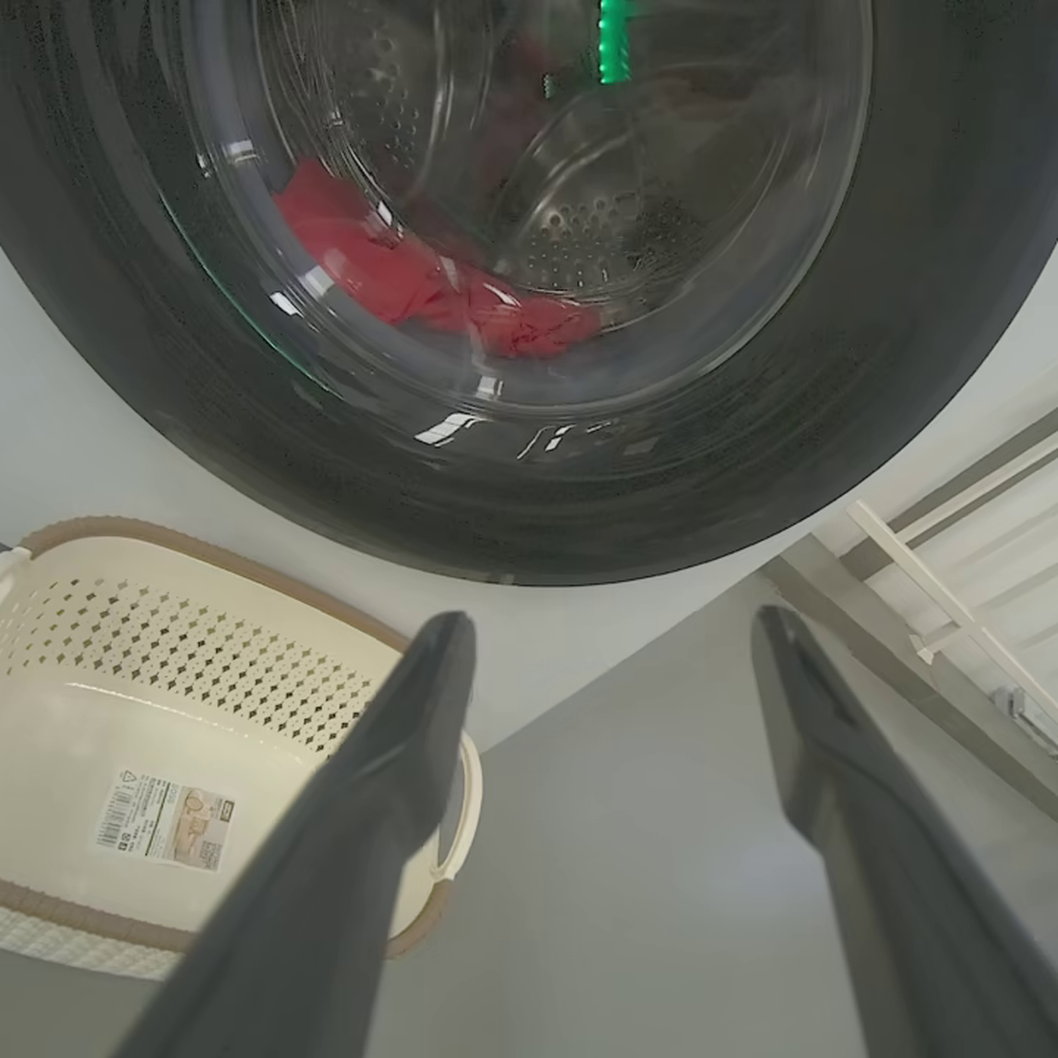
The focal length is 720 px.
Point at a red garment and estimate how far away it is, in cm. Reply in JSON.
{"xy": [393, 274], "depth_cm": 40.4}
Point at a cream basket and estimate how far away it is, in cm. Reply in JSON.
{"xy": [144, 681], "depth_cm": 49.4}
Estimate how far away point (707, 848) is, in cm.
85.0
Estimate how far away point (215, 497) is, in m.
0.444
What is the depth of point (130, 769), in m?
0.466
